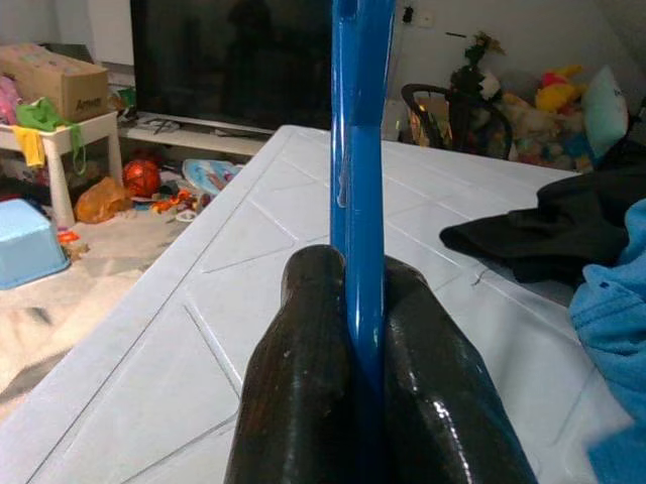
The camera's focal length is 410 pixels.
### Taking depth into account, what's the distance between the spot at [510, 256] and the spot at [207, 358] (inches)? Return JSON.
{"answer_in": 10.0}

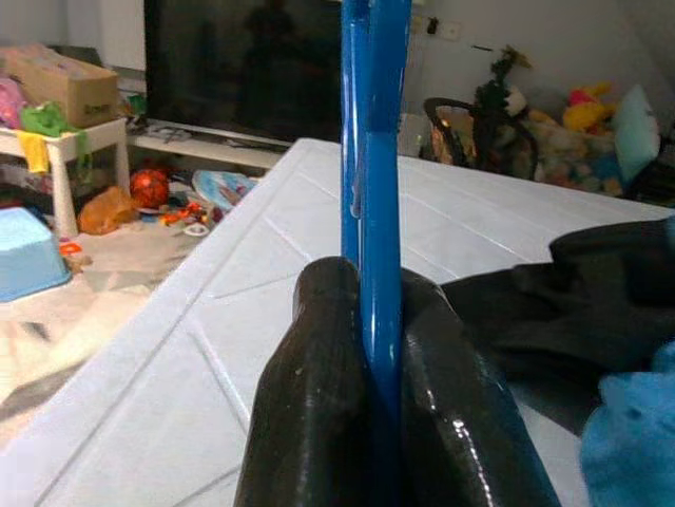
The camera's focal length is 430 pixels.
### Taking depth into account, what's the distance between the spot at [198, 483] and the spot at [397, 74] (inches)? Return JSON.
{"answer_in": 6.5}

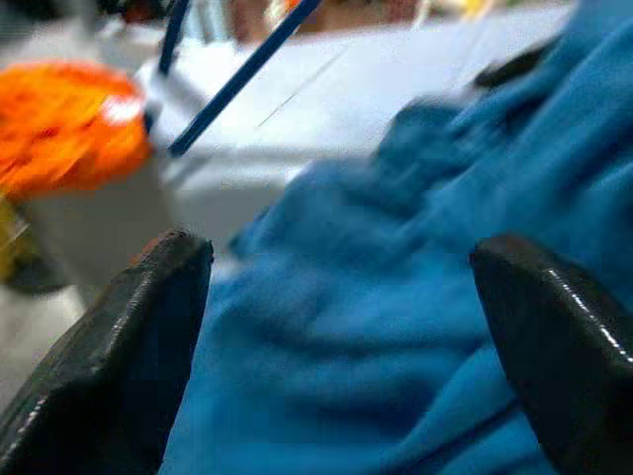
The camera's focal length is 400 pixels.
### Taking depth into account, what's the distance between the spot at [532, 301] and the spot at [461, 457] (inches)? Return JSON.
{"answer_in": 1.7}

